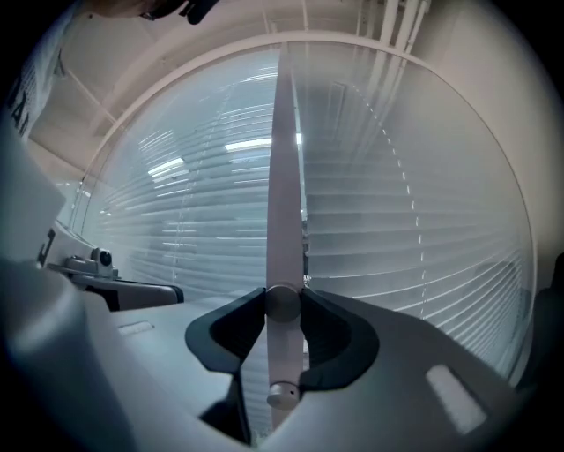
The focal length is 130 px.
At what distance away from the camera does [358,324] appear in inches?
2.02

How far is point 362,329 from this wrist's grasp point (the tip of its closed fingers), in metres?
0.07

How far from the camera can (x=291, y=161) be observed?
0.12 m

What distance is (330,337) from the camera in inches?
2.45

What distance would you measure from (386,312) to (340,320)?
0.03 m

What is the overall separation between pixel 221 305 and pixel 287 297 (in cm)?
5.2

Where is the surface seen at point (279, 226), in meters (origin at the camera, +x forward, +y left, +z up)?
(0.113, 0.003, -0.002)

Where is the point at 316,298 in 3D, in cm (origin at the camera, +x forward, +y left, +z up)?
(8.5, -2.4, -5.2)

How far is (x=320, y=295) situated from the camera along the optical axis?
0.09 meters

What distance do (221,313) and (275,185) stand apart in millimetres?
106

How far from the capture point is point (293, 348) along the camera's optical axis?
92 millimetres

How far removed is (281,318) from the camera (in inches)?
3.82

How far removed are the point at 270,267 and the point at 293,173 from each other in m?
0.09

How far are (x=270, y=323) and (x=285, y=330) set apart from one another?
0.01 m

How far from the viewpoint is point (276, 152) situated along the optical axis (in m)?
0.13

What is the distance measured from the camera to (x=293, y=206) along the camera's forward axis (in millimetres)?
115

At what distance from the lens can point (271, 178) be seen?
12.2 centimetres

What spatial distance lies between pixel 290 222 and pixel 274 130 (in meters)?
0.11

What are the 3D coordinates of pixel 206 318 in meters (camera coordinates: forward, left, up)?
(0.053, 0.038, -0.047)

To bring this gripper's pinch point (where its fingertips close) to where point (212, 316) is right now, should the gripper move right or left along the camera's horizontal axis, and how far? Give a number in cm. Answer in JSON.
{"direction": "left", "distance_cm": 2.9}

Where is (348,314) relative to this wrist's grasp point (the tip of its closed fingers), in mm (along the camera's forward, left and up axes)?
(-47, -42, 4)
